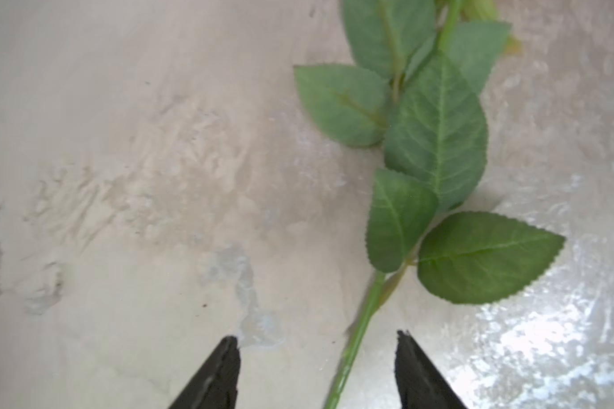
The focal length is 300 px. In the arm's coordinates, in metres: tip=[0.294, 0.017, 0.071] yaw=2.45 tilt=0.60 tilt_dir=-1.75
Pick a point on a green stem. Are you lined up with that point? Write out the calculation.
Green stem: at (371, 304)
Going straight down, the gripper lands at: (350, 302)
Offset right in the picture ≈ 0.011 m
Offset up in the picture ≈ 0.001 m
Picture right, in the arm's axes = (cos(yaw), sin(yaw)) = (cos(2.45), sin(2.45)) = (-0.770, 0.638)
Picture up, in the arm's axes = (-sin(yaw), cos(yaw)) = (-0.638, -0.770)
Move = offset right × picture right + offset up × picture up = 0.011 × (-0.770, 0.638) + 0.001 × (-0.638, -0.770) = (-0.009, 0.006) m
New position = tip + move = (0.294, 0.017) + (-0.009, 0.006) = (0.285, 0.023) m
Length of the move = √((-0.009)² + 0.006²) = 0.011 m
Lined up (within 0.02 m)? 0.011 < 0.02, so yes
